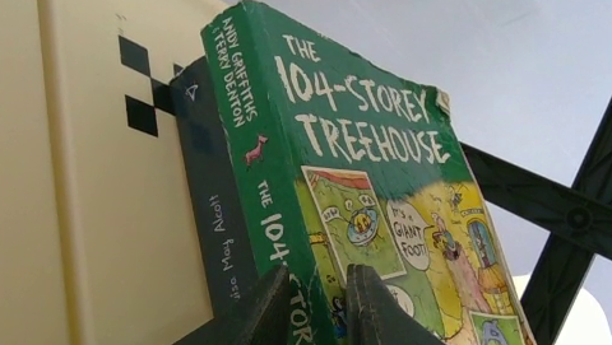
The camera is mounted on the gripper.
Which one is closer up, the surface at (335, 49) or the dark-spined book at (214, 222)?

The dark-spined book at (214, 222).

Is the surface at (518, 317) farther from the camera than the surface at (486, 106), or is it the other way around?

The surface at (486, 106).

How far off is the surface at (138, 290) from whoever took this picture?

15.9 centimeters.

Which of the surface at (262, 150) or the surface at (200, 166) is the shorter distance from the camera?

The surface at (262, 150).

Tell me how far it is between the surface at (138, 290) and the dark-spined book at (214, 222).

3.6 centimeters.

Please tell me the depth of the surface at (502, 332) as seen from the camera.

21.4 centimeters.

